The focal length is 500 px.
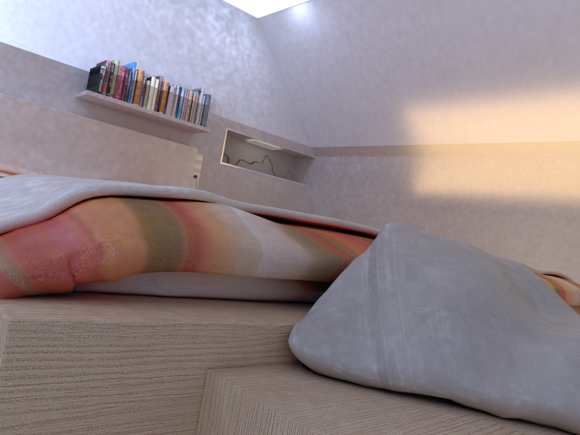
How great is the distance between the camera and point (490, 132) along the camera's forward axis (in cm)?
335

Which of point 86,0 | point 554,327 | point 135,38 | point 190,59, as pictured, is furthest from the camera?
point 190,59

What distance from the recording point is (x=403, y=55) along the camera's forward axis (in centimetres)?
346

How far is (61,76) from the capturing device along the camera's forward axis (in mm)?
3262

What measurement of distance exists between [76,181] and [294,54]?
365 cm

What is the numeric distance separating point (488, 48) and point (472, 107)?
417mm

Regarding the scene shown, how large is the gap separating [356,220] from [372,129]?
77 cm

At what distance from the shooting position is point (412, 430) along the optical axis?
491mm

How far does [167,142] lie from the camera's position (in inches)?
145

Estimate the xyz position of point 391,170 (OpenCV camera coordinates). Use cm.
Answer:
(82, -38, 408)

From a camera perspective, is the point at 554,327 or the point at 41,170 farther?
the point at 41,170

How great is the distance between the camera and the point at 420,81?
349 cm

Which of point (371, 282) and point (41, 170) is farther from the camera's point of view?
point (41, 170)

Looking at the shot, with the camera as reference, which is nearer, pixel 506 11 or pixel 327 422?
pixel 327 422

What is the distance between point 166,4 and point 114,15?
42 centimetres

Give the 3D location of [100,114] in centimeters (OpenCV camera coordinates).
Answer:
(-130, -70, 344)

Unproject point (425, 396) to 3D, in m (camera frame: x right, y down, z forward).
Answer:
(0.17, 0.22, 0.62)

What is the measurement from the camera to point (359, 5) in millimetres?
3463

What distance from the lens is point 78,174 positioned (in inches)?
129

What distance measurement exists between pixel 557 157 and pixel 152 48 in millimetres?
2841

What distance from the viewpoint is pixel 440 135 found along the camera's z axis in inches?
143

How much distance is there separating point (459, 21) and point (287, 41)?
1534 mm

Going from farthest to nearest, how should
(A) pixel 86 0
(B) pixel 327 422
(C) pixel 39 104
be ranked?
(A) pixel 86 0 → (C) pixel 39 104 → (B) pixel 327 422
